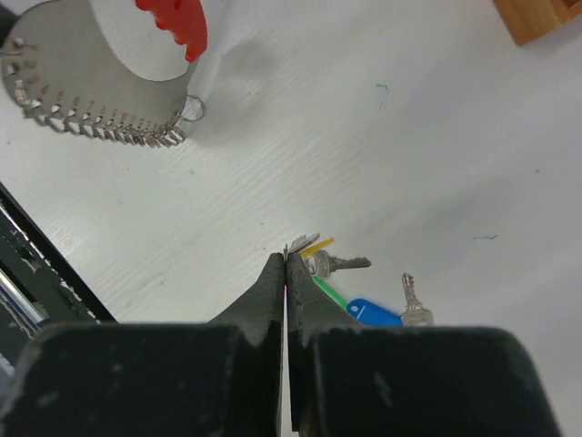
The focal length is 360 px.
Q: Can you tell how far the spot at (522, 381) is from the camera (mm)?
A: 30
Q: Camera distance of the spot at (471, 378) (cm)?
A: 3.0
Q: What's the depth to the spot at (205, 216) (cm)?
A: 29.2
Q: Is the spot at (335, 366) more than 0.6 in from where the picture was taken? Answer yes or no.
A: yes
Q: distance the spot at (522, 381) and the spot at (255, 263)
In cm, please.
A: 27.1
